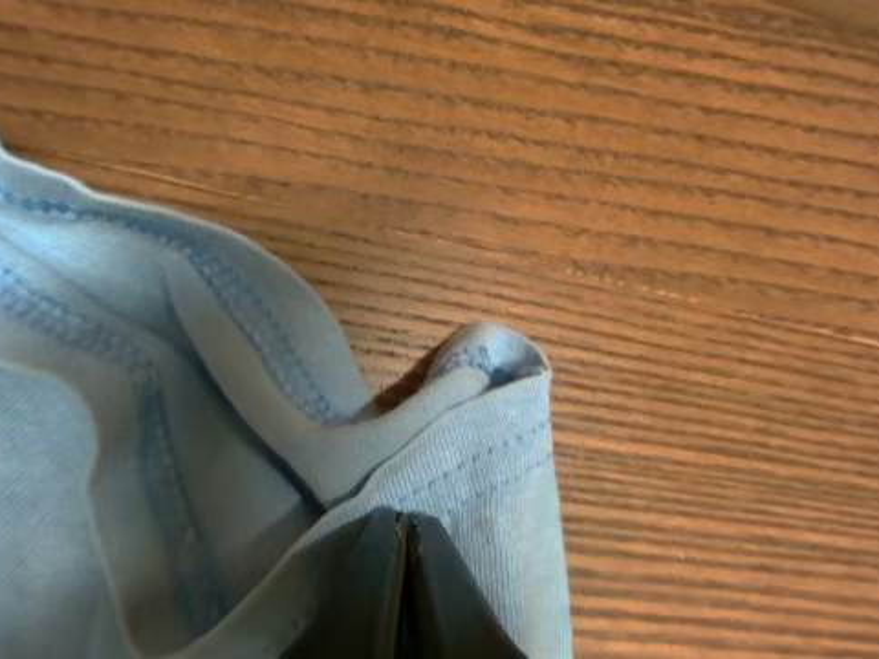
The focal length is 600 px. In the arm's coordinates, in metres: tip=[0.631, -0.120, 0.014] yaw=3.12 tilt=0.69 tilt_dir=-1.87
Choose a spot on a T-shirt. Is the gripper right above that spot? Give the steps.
T-shirt: at (118, 451)
Where the gripper would land: (388, 530)
Error right in the image ≈ -0.047 m
Error up in the image ≈ 0.014 m
Image right, in the arm's axes = (cos(yaw), sin(yaw)) = (cos(3.12), sin(3.12)) = (-1.000, 0.022)
Image up, in the arm's axes = (-sin(yaw), cos(yaw)) = (-0.022, -1.000)
Move = error right × image right + error up × image up = -0.047 × (-1.000, 0.022) + 0.014 × (-0.022, -1.000) = (0.047, -0.015) m
Target = tip + move = (0.631, -0.120) + (0.047, -0.015) = (0.678, -0.135) m
Distance to move = √(0.047² + (-0.015)²) = 0.049 m
Lined up (within 0.02 m)? 0.049 ≥ 0.02, so no
